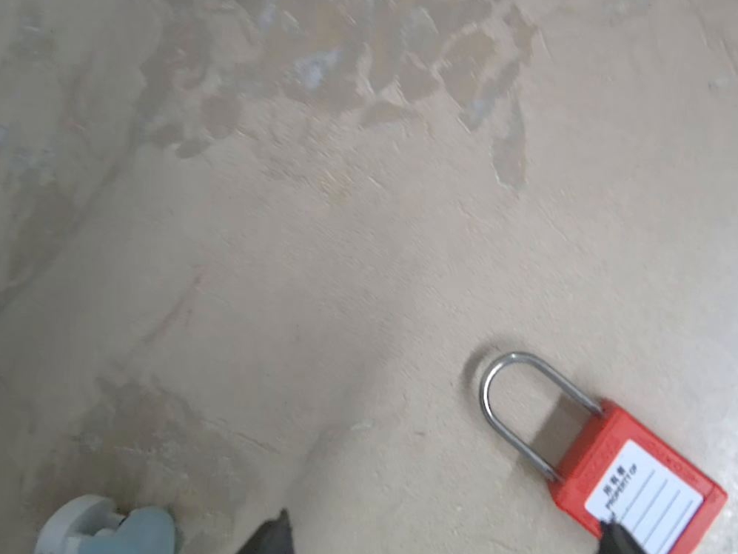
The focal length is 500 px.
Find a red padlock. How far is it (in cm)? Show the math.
Position in the image: (621, 478)
Endpoints: (556, 503), (628, 412)
Apparent size = √((628 − 556)² + (503 − 412)²) = 116 px
True size ≈ 3.8 cm
Depth = focal length × true size ÷ apparent size = 500 × 3.8 ÷ 116 = 16.4 cm
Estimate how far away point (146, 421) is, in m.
0.204
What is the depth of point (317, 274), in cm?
20.3
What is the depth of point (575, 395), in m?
0.181
